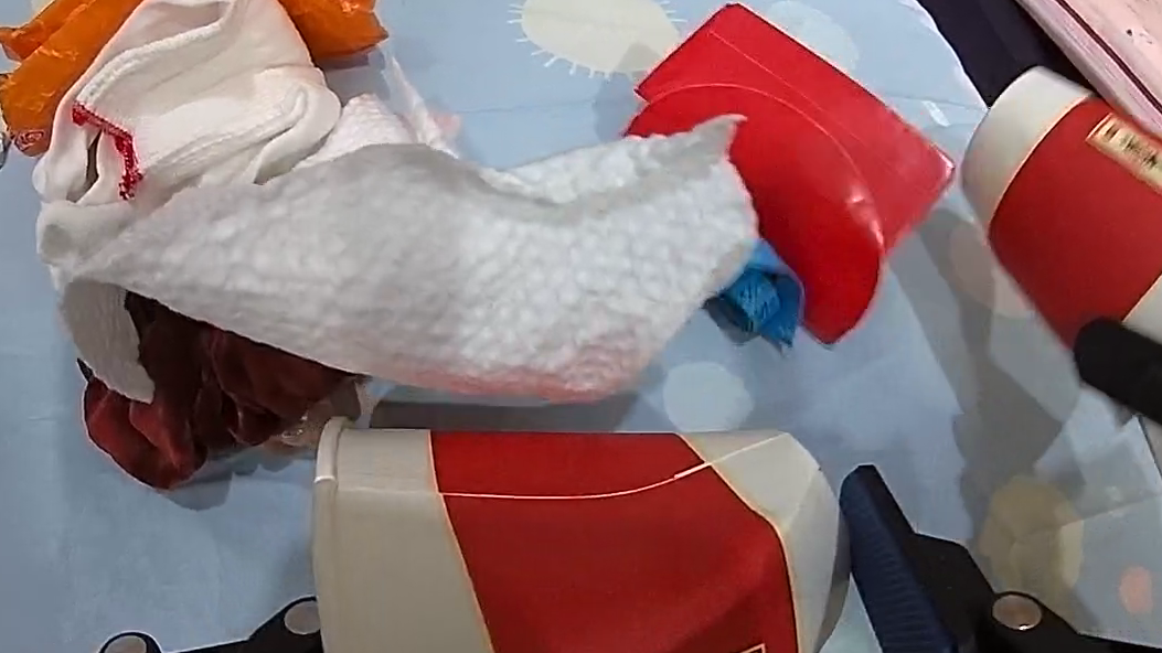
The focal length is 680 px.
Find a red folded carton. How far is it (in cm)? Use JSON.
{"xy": [800, 171], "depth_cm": 18.3}
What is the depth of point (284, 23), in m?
0.155
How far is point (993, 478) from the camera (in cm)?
19.3
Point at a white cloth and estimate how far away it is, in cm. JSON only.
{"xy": [215, 91], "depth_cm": 14.9}
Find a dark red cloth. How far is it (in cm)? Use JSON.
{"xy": [205, 400], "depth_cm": 11.6}
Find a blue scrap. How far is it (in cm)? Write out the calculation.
Location: (760, 306)
Edge pixels: (737, 340), (793, 274)
Size in the image = √((793 − 737)² + (340 − 274)²) = 87 px
Actual size ≈ 2.5 cm
Depth = focal length × actual size ÷ size in the image = 680 × 2.5 ÷ 87 = 19.5 cm
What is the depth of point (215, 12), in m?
0.132
